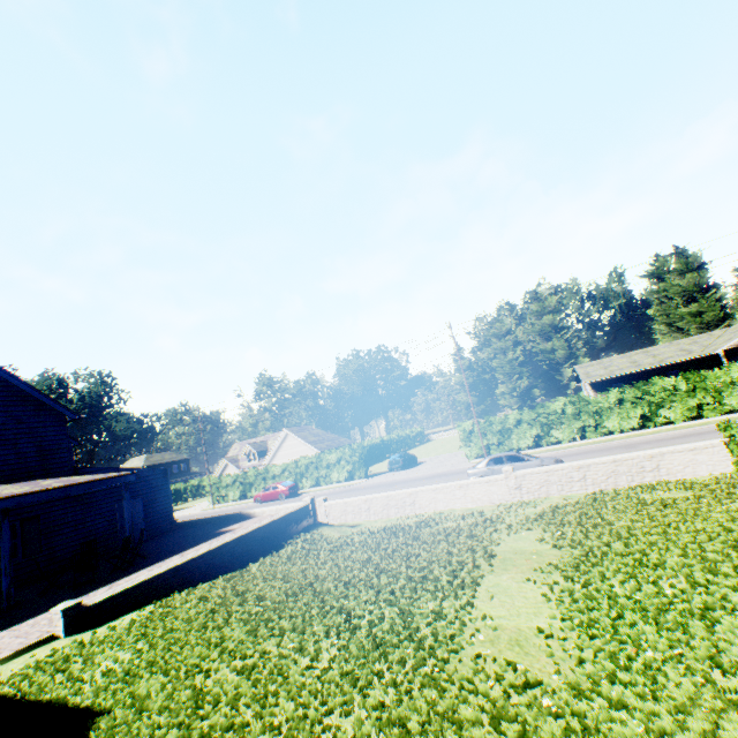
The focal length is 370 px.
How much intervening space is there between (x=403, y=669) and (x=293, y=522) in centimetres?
1259

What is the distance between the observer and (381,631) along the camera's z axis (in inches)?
224

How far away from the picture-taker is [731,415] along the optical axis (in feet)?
80.4

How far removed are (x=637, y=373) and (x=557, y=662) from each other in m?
44.4

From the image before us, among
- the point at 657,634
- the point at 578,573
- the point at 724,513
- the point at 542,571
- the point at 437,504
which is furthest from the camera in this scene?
the point at 437,504

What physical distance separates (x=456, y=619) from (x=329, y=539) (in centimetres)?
1066

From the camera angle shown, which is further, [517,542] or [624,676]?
[517,542]

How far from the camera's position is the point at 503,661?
4238 mm

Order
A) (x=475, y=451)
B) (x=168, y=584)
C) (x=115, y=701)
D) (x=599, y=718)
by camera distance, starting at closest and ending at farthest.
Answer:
(x=599, y=718)
(x=115, y=701)
(x=168, y=584)
(x=475, y=451)

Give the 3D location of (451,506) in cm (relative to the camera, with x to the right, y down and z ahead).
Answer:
(385, 643, 1722)

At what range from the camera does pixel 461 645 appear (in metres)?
4.77

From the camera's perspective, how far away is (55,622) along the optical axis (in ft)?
28.5

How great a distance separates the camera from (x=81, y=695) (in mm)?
5723

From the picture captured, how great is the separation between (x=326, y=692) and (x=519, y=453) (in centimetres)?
1729

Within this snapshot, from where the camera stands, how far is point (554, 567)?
6840 millimetres

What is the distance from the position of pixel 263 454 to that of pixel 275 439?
311 cm

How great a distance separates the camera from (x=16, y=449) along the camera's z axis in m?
16.5

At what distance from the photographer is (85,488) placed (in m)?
14.0

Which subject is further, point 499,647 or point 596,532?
point 596,532

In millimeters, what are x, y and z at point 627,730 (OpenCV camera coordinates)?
(2177, 3040, 3104)

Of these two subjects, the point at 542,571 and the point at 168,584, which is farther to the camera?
the point at 168,584

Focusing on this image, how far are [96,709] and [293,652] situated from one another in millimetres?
2715

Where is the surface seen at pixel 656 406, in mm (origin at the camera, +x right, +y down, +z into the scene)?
(21015, 2737, 26953)
